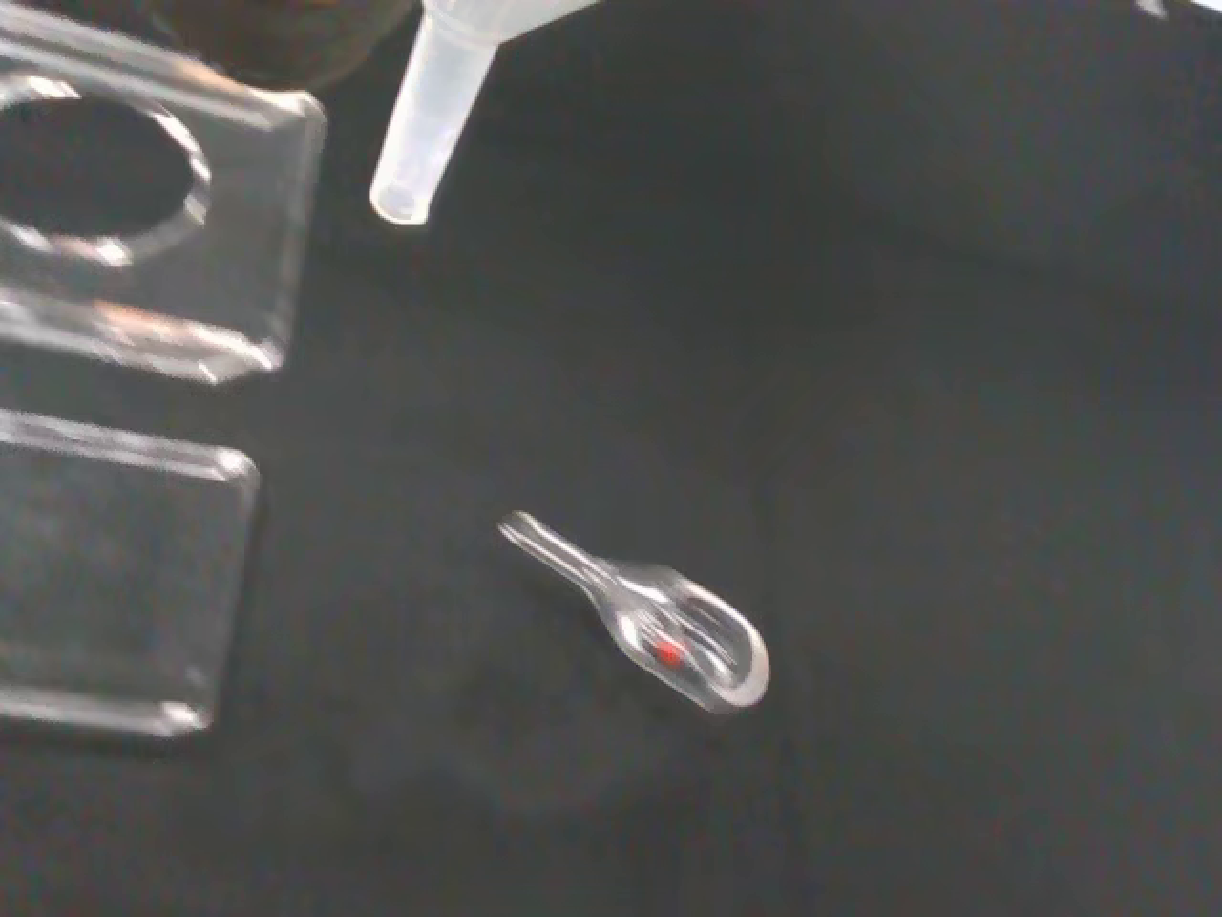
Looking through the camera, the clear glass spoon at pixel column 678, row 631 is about 17 inches away.
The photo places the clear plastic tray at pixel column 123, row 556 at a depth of 15 inches.
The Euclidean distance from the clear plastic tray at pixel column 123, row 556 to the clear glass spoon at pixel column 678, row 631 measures 8 inches.
